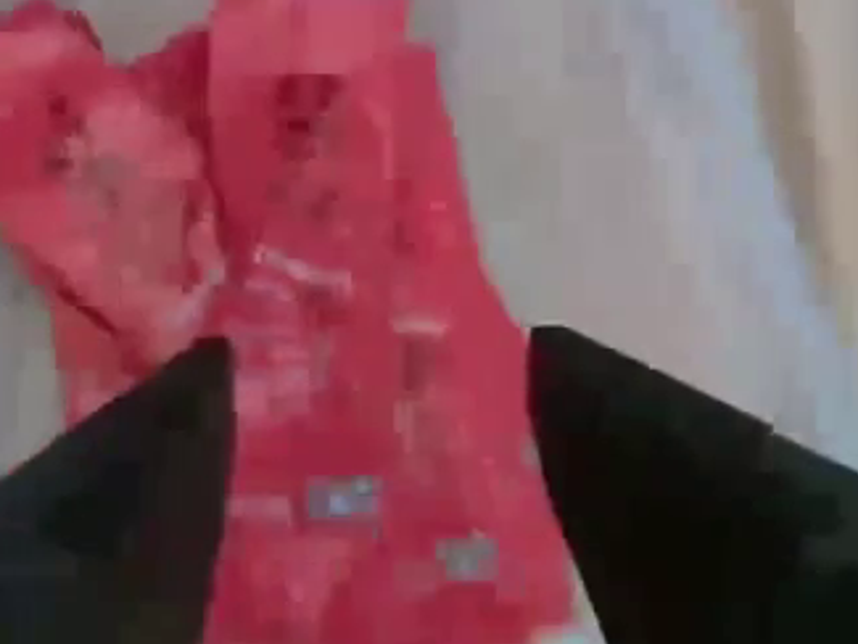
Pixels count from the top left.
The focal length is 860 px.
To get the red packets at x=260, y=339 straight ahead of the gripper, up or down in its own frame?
In the gripper frame, the vertical direction toward the red packets at x=260, y=339 is down.
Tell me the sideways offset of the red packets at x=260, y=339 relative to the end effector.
The off-center distance of the red packets at x=260, y=339 from the gripper centerline is 0.8 in to the left.
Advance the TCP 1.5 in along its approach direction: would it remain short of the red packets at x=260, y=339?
yes
